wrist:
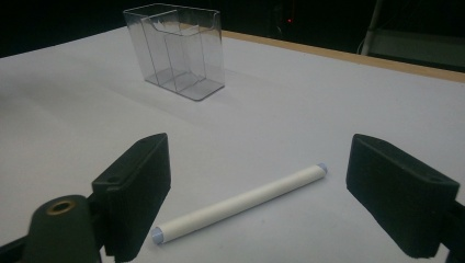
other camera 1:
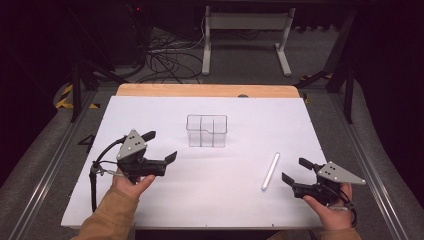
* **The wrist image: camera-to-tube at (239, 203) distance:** 178mm
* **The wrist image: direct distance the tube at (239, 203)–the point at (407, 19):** 1783mm
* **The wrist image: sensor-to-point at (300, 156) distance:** 229mm
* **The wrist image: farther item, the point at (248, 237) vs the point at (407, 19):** the point at (407, 19)
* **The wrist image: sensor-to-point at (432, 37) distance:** 1365mm
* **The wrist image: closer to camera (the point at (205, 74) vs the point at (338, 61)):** the point at (205, 74)
